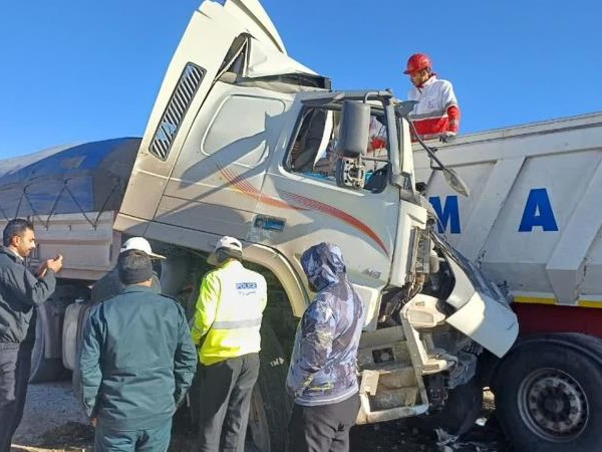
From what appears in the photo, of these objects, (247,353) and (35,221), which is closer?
(247,353)

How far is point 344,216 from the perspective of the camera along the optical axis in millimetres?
4073

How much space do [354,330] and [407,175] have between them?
144 cm

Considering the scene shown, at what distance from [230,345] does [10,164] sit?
565 cm

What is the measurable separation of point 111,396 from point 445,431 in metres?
3.18

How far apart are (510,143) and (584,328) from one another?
1613 mm

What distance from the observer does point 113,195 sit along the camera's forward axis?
576 centimetres

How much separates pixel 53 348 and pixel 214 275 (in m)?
3.71

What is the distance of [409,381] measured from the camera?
4.12 meters

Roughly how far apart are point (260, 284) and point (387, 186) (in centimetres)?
110

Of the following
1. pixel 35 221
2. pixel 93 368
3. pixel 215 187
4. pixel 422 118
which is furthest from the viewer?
pixel 35 221

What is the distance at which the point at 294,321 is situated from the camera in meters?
4.44

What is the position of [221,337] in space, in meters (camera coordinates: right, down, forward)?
(-0.48, 0.67, 3.59)

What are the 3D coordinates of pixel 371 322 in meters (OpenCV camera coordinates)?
(0.47, 0.65, 4.04)

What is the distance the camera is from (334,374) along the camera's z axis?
3.06m

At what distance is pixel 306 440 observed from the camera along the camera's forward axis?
3024mm

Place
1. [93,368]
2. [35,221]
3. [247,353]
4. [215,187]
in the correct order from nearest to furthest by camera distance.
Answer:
1. [93,368]
2. [247,353]
3. [215,187]
4. [35,221]

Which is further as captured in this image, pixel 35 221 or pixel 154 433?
pixel 35 221

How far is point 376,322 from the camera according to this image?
411cm

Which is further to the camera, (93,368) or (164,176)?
(164,176)

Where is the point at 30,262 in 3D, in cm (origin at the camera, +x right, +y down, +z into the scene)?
(-302, 41, 671)

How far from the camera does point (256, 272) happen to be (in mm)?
4150

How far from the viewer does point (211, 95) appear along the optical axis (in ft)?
15.7
